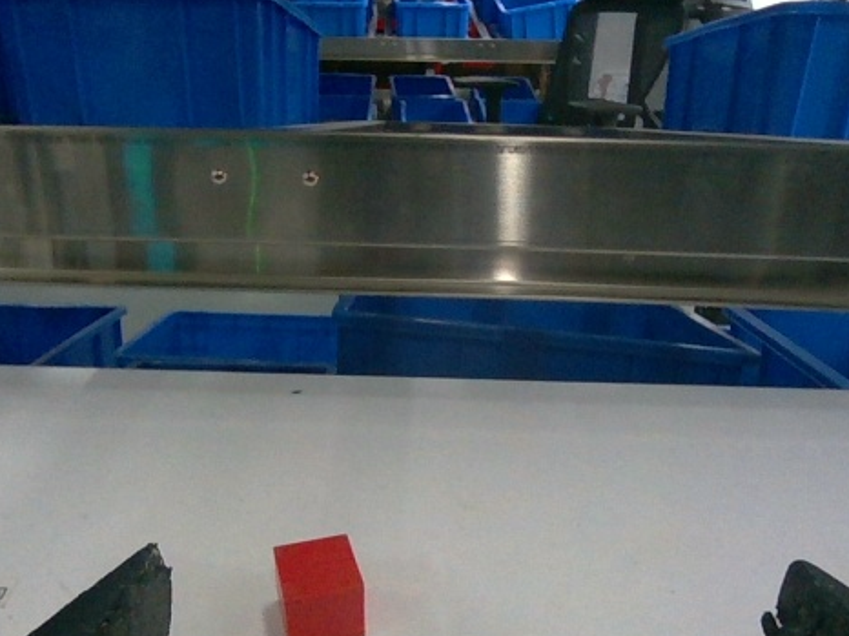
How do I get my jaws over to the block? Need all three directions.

0.05 meters to the left, 0.16 meters down and 0.16 meters forward

